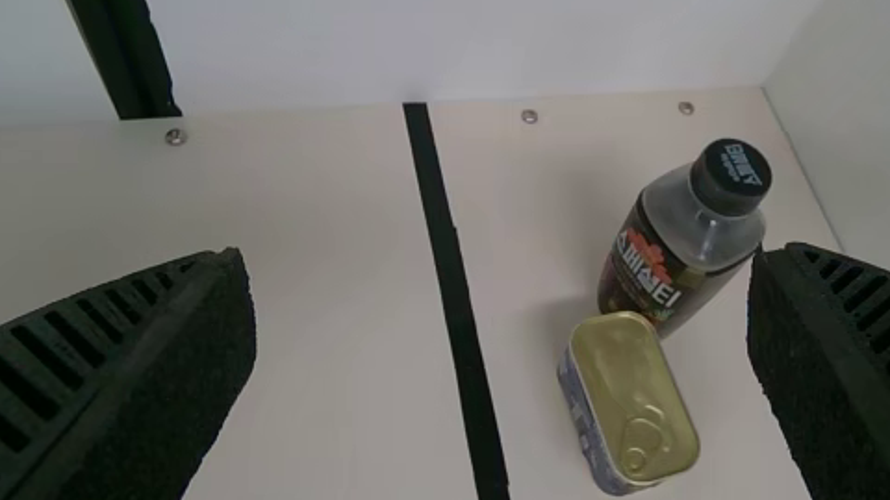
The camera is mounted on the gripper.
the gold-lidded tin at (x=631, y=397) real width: 6.4cm.
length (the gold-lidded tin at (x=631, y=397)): 10.1cm.
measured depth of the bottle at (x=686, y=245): 39.5cm.
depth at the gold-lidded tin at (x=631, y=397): 42.2cm.
